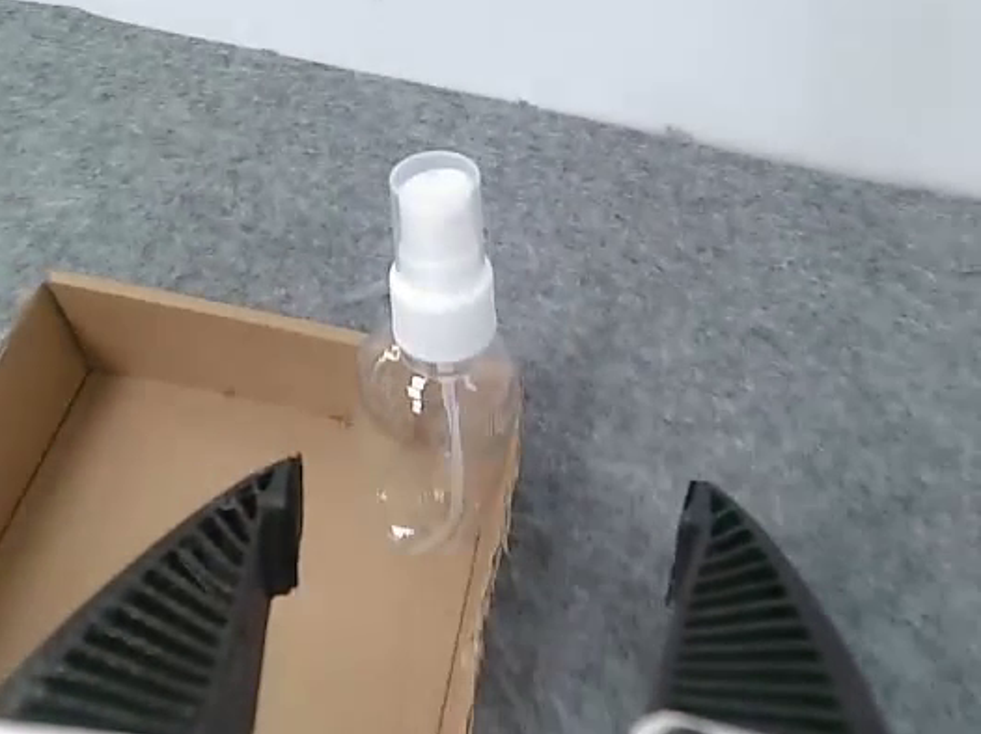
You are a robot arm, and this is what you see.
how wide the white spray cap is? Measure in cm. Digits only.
2.0

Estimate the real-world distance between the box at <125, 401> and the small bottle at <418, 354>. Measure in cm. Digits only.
15.7

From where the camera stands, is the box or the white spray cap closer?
white spray cap

